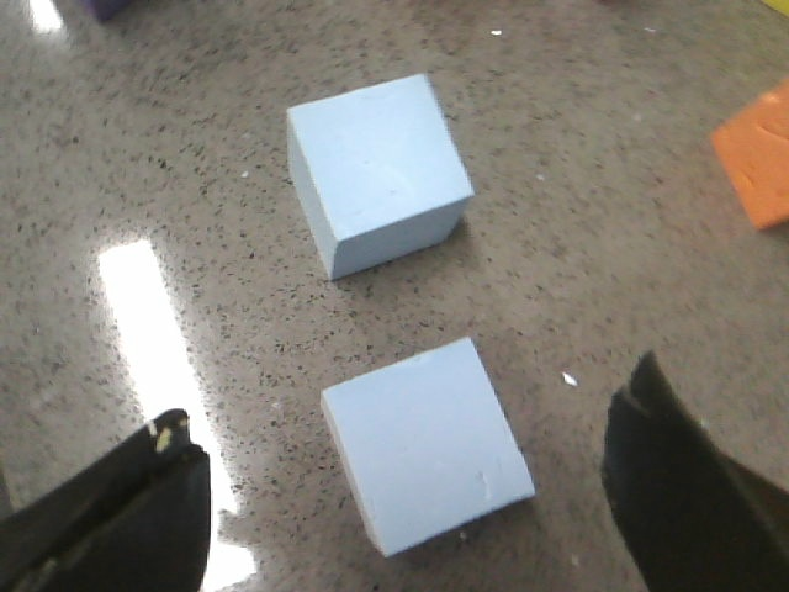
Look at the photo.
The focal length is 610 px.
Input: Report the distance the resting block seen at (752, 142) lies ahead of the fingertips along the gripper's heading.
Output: approx. 216 mm
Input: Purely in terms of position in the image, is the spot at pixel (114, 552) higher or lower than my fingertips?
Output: lower
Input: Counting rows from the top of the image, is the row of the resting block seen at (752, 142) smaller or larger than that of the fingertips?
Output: smaller
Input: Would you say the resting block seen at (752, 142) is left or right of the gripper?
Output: right
